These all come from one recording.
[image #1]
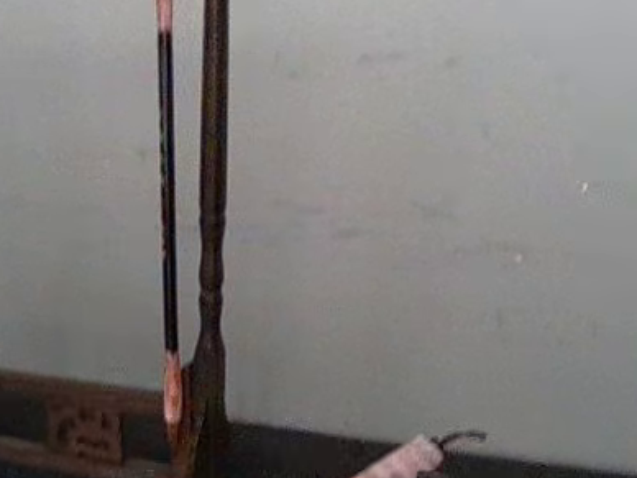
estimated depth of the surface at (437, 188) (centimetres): 46.9
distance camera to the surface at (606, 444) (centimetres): 48.7
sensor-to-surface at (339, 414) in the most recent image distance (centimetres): 52.1
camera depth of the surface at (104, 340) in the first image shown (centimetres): 54.7
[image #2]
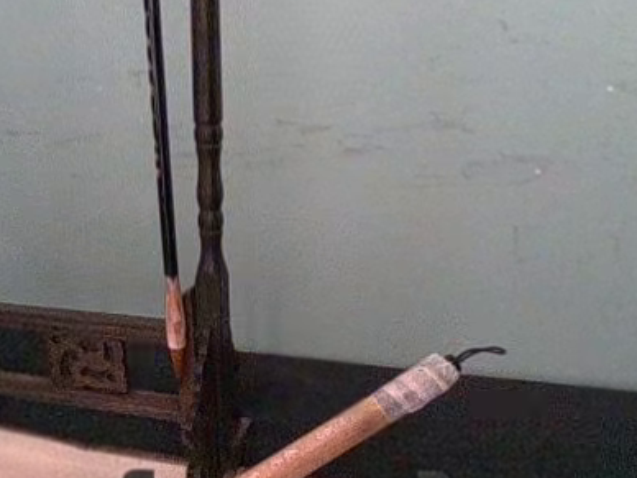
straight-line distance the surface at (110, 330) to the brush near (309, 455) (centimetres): 14.1
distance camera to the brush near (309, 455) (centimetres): 25.3
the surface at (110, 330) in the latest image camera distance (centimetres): 33.5
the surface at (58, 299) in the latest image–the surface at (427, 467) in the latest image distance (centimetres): 35.3
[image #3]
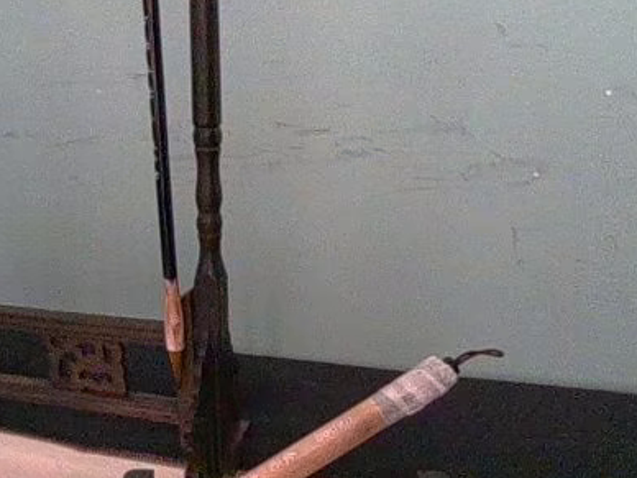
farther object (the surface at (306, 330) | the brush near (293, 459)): surface at (306, 330)
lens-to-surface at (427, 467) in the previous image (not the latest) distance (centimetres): 38.7
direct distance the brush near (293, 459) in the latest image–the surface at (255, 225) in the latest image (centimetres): 27.4
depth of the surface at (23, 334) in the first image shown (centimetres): 56.3
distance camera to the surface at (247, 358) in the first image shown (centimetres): 52.5
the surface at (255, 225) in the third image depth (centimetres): 49.8
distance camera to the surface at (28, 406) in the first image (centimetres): 36.8
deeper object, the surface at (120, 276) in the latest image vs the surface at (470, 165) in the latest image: surface at (120, 276) in the latest image
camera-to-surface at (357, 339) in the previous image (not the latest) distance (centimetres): 51.1
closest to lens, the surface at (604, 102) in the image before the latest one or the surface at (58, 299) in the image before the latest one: surface at (604, 102) in the image before the latest one
